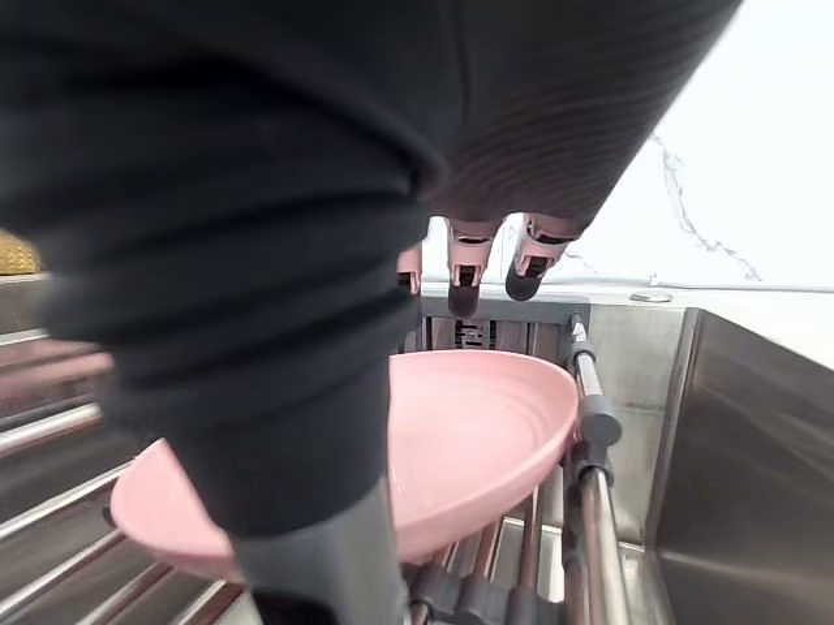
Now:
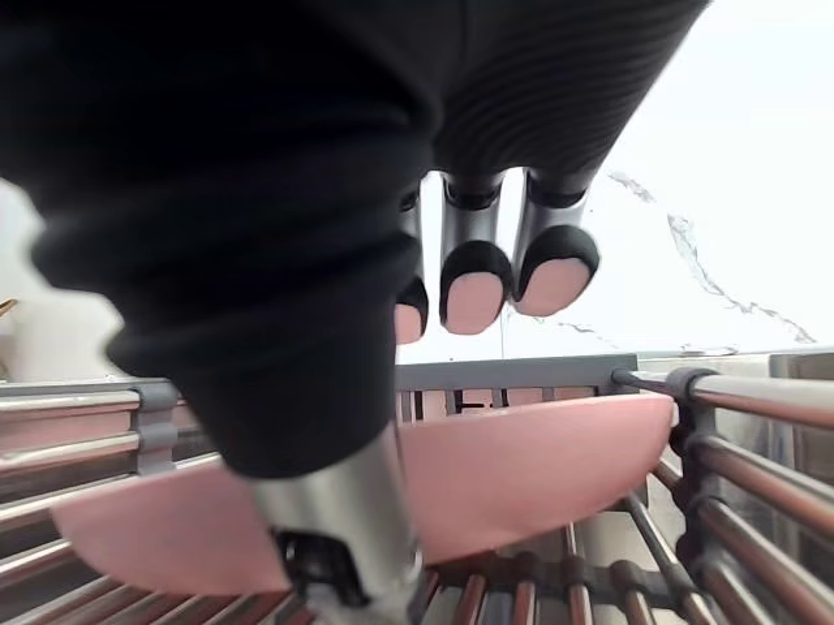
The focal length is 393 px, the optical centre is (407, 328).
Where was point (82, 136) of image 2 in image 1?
on the gripper
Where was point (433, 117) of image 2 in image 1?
on the gripper
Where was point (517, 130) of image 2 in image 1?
on the gripper
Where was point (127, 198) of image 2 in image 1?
on the gripper
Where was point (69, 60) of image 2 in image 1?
on the gripper
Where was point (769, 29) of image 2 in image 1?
out of view
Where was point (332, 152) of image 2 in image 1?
on the gripper
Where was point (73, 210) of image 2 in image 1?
on the gripper
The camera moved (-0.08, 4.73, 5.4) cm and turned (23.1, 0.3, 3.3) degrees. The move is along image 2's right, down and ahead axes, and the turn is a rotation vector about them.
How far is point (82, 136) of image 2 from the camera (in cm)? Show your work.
Match in image 1: it moves with the camera, so can't triangulate
Estimated depth ≈ 4.2 cm
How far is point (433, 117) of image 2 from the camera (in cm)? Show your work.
Match in image 1: it moves with the camera, so can't triangulate
Estimated depth ≈ 5.9 cm
